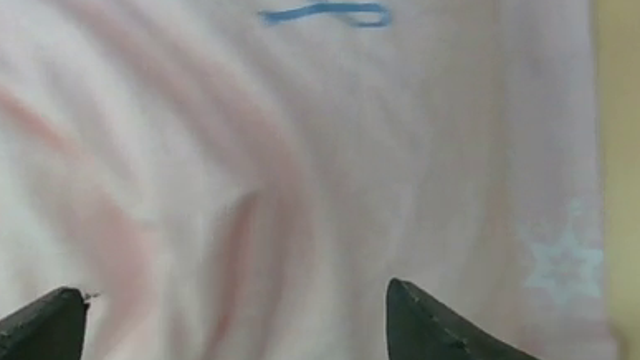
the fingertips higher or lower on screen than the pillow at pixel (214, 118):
Lower.
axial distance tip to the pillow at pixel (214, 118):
9.5 cm.
